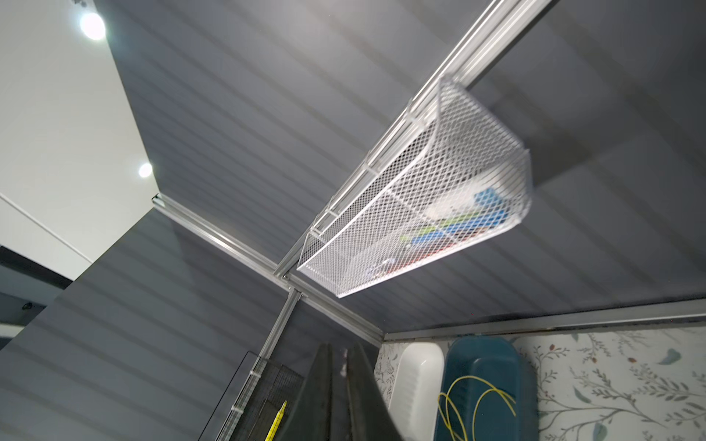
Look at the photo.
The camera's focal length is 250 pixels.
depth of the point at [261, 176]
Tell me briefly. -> Maybe 538 millimetres.
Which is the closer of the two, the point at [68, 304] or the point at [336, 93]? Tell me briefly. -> The nearer one is the point at [336, 93].
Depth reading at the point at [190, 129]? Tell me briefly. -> Around 511 millimetres.
